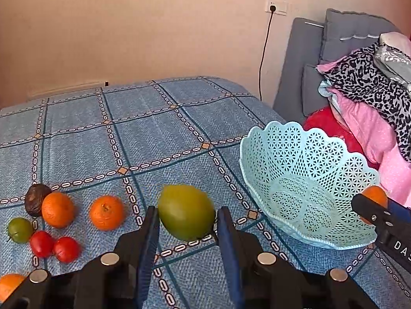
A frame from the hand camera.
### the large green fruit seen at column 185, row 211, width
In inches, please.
~1.1 in

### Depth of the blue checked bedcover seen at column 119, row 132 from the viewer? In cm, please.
~38.0 cm

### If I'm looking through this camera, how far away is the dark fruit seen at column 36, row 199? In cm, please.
~23.8 cm

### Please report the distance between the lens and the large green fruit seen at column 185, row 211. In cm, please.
~11.0 cm

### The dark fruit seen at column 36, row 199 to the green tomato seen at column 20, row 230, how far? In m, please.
~0.045 m

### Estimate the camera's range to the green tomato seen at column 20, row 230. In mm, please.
~204 mm

